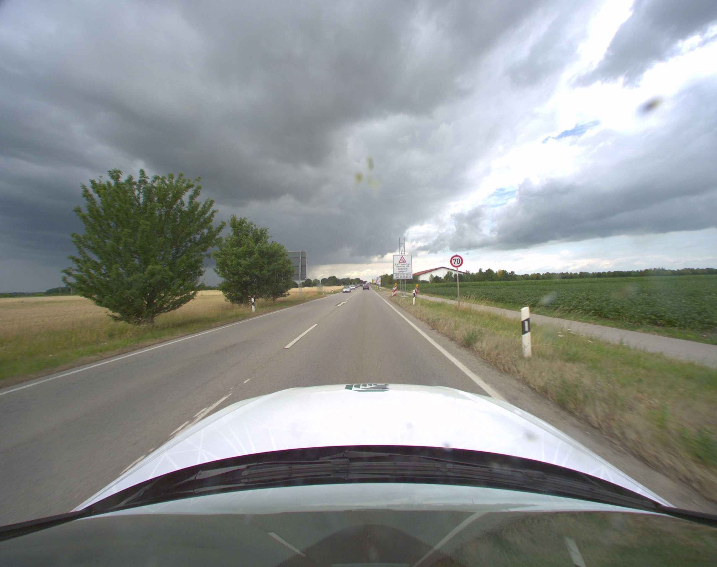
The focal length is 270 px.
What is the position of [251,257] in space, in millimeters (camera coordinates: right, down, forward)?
(-7878, -1698, 18858)

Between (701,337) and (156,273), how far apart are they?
1727cm

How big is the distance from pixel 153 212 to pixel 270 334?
650 cm

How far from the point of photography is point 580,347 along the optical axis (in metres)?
5.16

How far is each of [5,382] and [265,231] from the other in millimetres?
18184

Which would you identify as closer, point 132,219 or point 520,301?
point 132,219

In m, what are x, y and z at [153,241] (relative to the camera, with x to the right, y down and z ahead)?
(-8.91, -1.71, 11.40)

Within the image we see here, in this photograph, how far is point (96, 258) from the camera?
10.6m

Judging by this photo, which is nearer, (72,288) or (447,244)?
(72,288)

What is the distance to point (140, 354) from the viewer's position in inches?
261

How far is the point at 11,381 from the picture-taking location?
483 centimetres

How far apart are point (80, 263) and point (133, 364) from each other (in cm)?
727

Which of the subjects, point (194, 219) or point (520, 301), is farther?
point (520, 301)

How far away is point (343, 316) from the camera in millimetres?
12931

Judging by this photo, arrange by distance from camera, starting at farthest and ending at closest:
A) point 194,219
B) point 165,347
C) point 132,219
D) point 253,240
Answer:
point 253,240 → point 194,219 → point 132,219 → point 165,347

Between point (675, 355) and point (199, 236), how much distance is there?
50.4 ft

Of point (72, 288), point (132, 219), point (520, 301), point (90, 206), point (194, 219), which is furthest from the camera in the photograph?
point (520, 301)

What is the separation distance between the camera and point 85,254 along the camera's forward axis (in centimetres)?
950

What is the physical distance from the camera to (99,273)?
32.4 ft

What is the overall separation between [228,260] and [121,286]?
9.43 metres

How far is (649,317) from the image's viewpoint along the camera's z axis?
946 cm

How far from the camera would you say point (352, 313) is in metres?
13.7

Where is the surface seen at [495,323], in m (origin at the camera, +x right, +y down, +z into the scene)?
(3.96, 1.23, 8.03)
